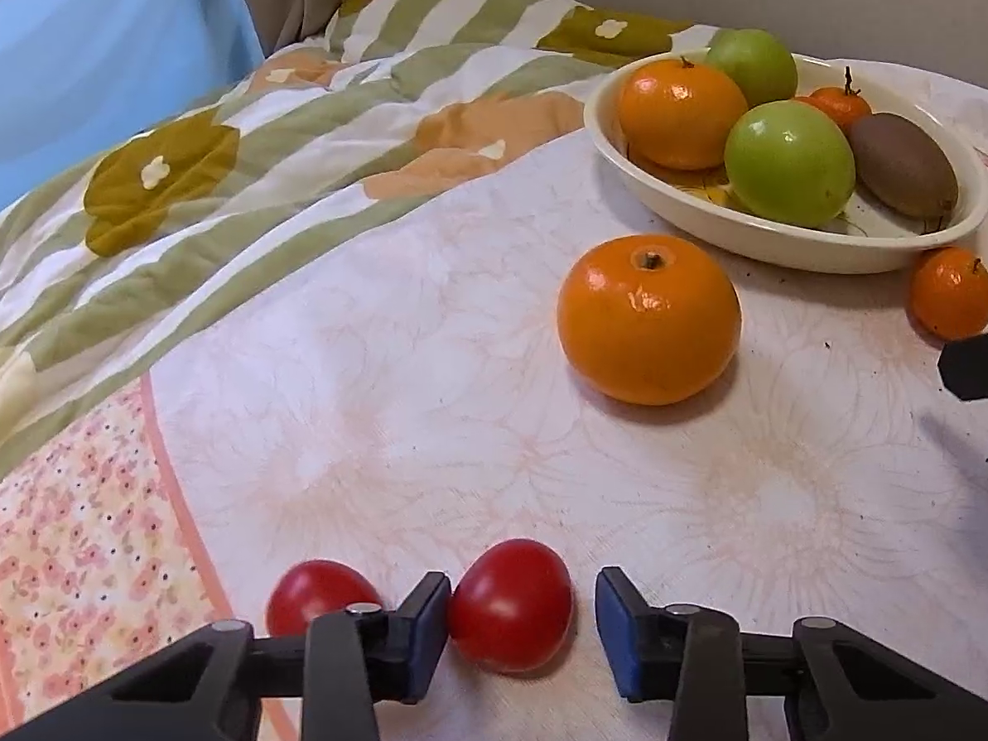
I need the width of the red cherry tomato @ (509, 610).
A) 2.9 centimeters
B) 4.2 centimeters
A
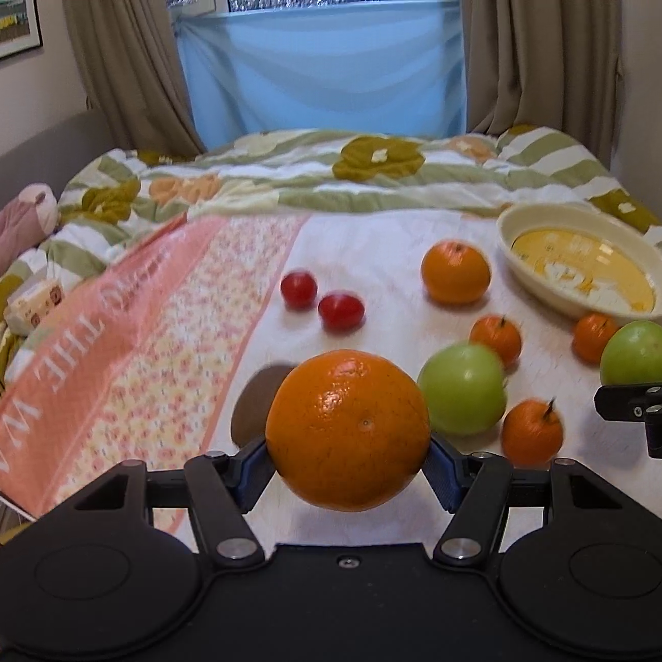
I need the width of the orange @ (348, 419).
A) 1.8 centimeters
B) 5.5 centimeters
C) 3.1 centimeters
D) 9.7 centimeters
B
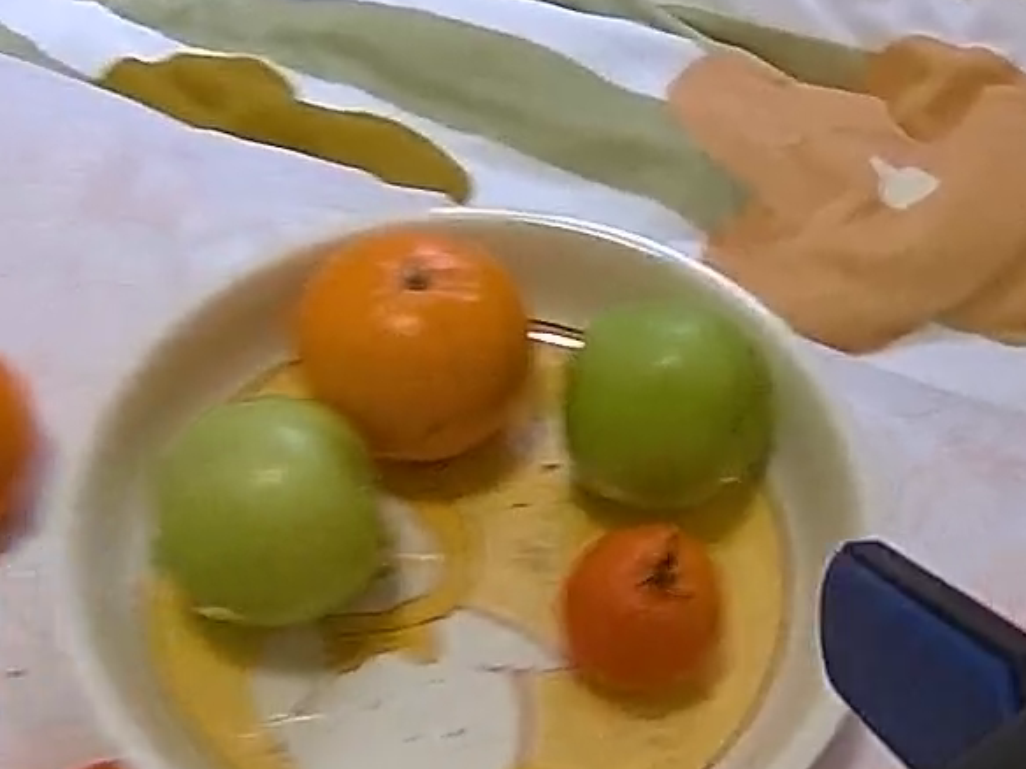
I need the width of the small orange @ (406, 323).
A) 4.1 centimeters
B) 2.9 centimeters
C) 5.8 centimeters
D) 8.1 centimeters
C
